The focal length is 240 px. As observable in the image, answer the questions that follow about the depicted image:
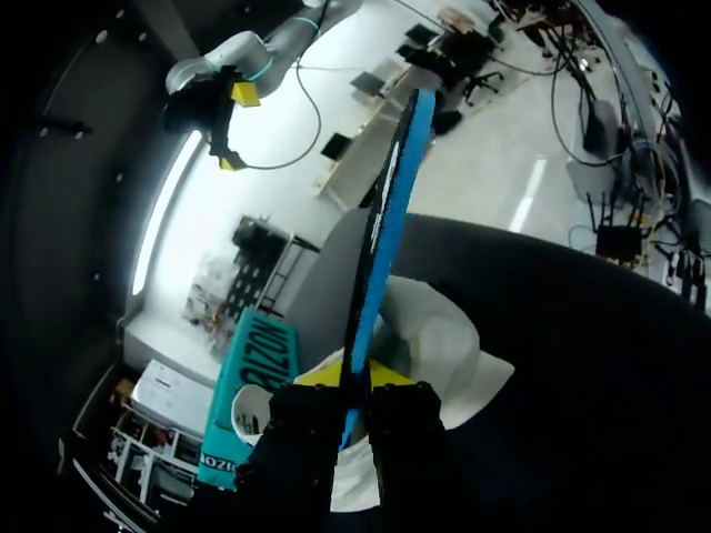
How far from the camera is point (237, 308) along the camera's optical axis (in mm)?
2659

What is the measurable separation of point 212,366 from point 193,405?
80.5 centimetres

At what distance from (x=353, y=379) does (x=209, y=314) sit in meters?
3.643

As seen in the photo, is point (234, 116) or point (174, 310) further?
point (174, 310)

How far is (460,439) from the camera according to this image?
136mm

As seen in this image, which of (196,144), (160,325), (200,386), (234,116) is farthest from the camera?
(160,325)

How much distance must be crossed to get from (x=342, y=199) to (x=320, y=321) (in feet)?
9.117

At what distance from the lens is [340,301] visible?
461 millimetres

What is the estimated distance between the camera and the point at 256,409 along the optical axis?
0.147 meters

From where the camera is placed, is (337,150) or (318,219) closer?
(337,150)

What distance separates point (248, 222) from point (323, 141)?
1.410 meters

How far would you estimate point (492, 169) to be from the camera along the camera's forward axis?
1.367 m

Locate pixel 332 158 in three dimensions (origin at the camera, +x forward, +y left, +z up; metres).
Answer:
(2.561, 0.281, 1.367)

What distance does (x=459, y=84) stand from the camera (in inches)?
96.41

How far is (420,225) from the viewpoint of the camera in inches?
13.62

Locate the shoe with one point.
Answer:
(450,348)

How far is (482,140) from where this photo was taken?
5.181 ft

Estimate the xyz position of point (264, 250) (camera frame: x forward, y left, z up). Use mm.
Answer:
(2553, 1050, 256)

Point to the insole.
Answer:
(383,228)
